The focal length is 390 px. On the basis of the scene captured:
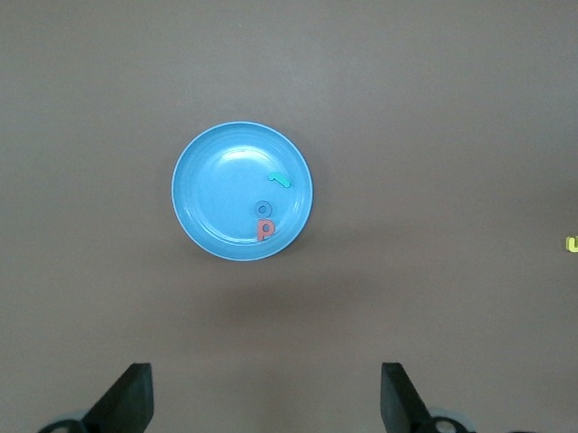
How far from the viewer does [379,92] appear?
554 mm

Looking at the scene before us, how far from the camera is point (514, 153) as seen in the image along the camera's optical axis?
1.873ft

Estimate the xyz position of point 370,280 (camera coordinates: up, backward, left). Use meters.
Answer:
(-0.099, -0.596, -0.125)

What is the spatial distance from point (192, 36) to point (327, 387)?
567 mm

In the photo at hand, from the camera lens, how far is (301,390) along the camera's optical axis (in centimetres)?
62.2

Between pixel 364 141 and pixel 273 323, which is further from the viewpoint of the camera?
pixel 273 323

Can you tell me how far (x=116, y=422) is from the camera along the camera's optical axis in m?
0.12

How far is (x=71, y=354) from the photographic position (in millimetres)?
606

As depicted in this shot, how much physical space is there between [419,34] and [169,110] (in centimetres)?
36.6

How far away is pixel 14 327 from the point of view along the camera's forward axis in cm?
59.7

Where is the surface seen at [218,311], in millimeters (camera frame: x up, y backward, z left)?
(-148, -600, 109)

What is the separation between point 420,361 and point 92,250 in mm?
540

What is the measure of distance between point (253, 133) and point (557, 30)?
1.483 ft

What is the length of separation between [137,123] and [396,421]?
53.5 cm

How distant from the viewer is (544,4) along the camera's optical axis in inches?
21.23

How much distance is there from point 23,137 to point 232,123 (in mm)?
302

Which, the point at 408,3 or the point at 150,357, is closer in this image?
the point at 408,3

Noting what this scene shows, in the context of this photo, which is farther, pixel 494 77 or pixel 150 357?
pixel 150 357

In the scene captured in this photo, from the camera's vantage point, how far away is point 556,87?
0.56 metres

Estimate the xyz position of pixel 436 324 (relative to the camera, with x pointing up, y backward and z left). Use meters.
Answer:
(-0.172, -0.610, -0.234)

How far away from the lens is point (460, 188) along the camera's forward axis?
1.895ft
